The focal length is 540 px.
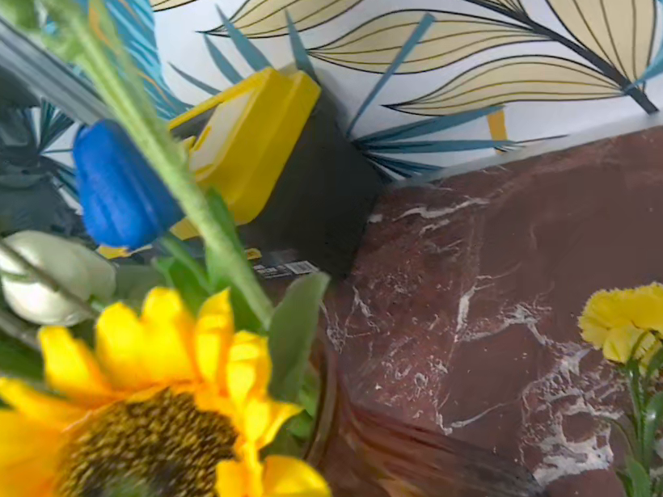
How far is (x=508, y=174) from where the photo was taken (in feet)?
1.734

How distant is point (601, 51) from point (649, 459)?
323 millimetres

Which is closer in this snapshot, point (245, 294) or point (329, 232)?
point (245, 294)

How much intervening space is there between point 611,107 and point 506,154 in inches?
4.81

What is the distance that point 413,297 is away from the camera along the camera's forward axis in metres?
0.531

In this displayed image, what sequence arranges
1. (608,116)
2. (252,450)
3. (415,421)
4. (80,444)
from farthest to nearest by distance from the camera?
(608,116), (415,421), (80,444), (252,450)

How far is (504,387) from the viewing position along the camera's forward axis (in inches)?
15.70

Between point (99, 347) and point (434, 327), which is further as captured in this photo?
point (434, 327)

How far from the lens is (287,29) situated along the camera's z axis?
597 millimetres

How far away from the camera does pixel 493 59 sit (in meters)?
0.504

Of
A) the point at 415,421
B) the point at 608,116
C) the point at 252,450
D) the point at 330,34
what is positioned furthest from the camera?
the point at 330,34

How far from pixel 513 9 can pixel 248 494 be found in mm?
449

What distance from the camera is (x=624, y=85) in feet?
1.499

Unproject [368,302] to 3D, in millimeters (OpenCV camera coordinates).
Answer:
(43, 54, 579)

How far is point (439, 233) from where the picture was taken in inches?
21.84

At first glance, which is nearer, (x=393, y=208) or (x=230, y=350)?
(x=230, y=350)

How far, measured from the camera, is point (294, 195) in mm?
578

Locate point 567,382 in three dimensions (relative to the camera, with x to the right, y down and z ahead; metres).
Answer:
(0.170, 0.090, 0.362)

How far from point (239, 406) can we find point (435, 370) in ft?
1.153

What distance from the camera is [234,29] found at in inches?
24.85

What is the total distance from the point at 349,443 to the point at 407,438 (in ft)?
0.159

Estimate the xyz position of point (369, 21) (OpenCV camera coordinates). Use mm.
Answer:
(41, -201, 538)

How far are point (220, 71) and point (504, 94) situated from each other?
1.129 feet
